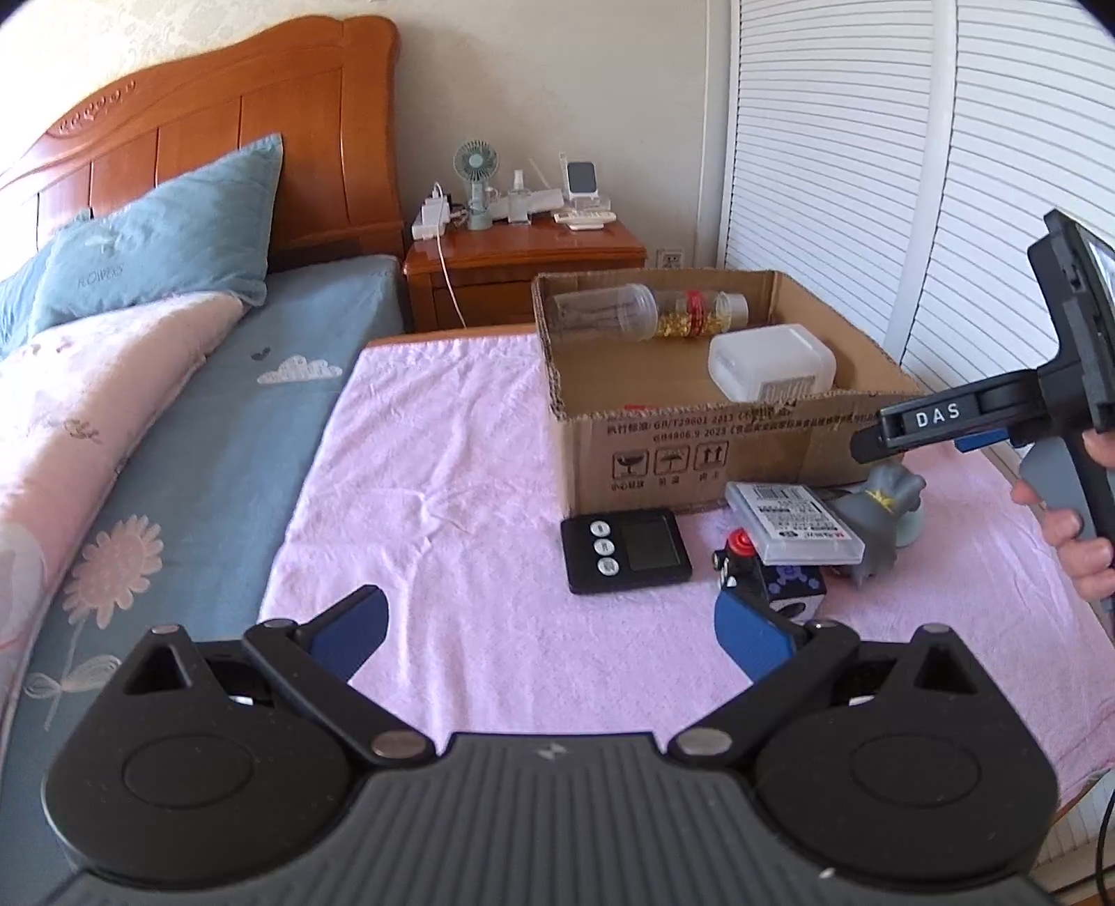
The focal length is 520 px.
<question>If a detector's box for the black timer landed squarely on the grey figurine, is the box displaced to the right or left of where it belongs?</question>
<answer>Right.</answer>
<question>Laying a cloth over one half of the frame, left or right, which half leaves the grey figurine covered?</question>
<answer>Right.</answer>
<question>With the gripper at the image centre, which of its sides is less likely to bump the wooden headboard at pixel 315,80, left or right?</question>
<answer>Right.</answer>
